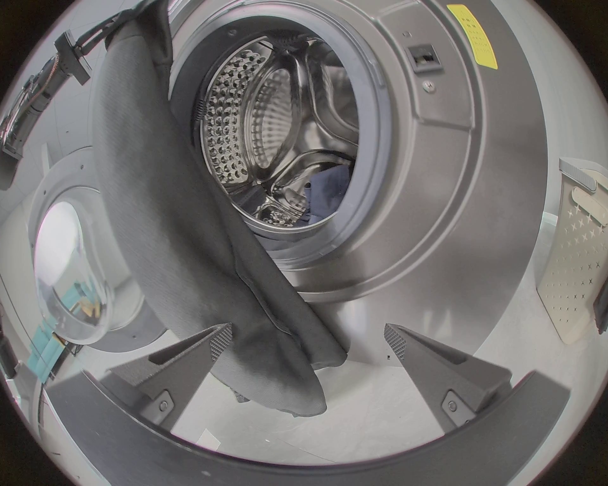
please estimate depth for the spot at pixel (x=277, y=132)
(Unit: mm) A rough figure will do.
411
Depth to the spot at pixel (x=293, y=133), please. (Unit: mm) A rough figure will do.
381
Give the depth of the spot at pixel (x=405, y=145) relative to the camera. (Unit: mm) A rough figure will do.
97
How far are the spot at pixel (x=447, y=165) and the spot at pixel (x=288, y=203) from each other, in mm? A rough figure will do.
474
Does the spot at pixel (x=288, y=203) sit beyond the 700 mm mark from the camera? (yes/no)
no
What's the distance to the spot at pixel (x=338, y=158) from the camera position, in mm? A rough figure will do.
376
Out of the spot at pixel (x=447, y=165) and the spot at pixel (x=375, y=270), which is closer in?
spot at pixel (x=447, y=165)
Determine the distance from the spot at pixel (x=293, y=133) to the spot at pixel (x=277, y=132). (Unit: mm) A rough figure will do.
63
